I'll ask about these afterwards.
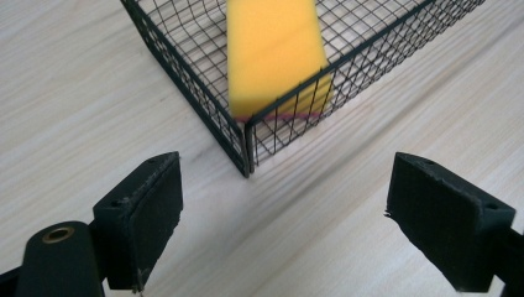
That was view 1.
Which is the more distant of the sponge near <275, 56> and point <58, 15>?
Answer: point <58, 15>
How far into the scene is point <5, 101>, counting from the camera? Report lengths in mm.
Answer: ~219 mm
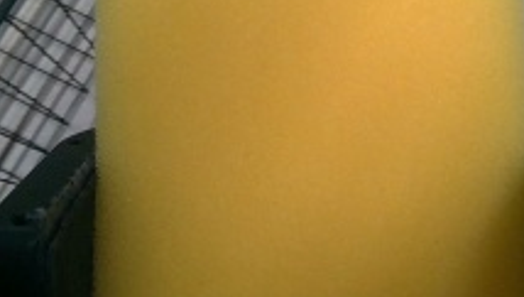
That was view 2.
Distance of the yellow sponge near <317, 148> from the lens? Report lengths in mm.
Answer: ~77 mm
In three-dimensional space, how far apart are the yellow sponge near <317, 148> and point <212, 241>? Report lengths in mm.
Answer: ~20 mm
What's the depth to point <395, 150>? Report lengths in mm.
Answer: ~77 mm
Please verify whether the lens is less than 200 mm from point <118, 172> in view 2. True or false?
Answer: true
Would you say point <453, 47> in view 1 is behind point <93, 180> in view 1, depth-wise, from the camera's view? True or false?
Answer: true
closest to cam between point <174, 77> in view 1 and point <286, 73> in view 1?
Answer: point <286, 73> in view 1
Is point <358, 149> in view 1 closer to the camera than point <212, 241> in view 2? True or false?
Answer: false
